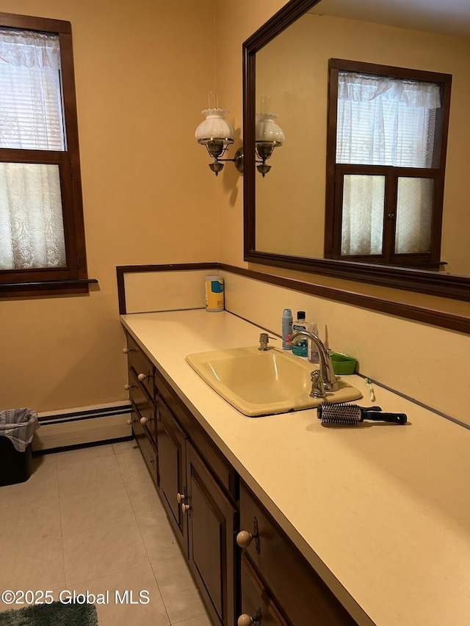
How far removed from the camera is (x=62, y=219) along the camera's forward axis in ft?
8.32

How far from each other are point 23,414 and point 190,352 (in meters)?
1.23

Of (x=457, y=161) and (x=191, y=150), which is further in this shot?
(x=191, y=150)

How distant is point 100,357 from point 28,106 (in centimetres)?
137

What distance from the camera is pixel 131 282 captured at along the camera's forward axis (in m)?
2.71

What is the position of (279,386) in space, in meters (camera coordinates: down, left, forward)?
(0.27, -0.16, 1.73)

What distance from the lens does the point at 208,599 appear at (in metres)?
1.44

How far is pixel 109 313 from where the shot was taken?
2719 mm

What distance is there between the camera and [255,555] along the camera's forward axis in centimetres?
104

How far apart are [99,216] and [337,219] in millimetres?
1460

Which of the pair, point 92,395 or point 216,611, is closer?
point 216,611

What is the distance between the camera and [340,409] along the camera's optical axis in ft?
3.95

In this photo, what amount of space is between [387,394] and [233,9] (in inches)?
81.5

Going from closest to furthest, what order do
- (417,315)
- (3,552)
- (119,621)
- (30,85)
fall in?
(417,315), (119,621), (3,552), (30,85)

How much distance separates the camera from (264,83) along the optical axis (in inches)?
83.3

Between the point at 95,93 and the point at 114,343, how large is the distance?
1.35m

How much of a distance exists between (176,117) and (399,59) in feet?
5.33

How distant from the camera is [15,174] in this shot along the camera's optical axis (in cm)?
241

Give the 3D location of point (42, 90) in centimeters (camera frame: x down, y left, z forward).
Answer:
(-113, 98, 241)

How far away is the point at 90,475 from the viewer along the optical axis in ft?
8.17

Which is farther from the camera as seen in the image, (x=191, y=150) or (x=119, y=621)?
(x=191, y=150)

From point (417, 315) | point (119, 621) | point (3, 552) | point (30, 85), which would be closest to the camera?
point (417, 315)

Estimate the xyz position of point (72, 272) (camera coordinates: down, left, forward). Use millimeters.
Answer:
(-220, 885, 2590)
